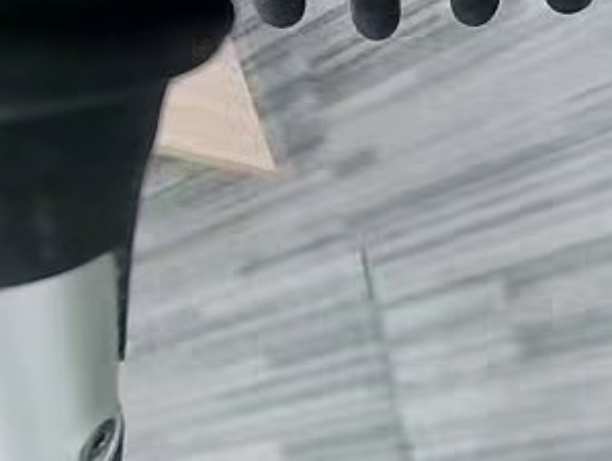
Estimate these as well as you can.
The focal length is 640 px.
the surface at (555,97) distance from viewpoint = 60 cm
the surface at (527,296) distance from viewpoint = 62 cm
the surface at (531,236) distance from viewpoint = 62 cm
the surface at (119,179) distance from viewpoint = 13 cm
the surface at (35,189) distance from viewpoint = 11 cm
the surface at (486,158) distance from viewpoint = 64 cm
